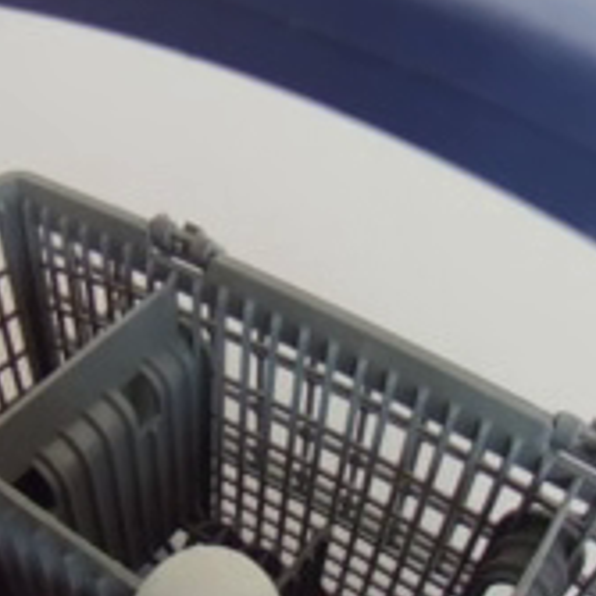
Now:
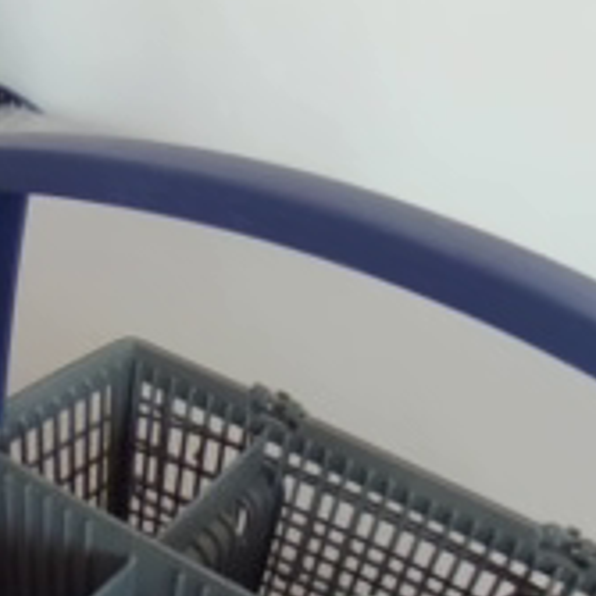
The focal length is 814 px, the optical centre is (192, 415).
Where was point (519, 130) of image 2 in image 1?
out of view
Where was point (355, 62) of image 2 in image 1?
out of view
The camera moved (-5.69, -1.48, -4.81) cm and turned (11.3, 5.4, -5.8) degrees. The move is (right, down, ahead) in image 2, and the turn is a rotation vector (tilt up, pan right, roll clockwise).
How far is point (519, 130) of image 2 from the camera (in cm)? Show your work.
Same point in image 1: out of view, so can't triangulate
Depth ≈ 57.3 cm
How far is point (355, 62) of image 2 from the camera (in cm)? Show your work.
Same point in image 1: out of view, so can't triangulate
Depth ≈ 63.1 cm
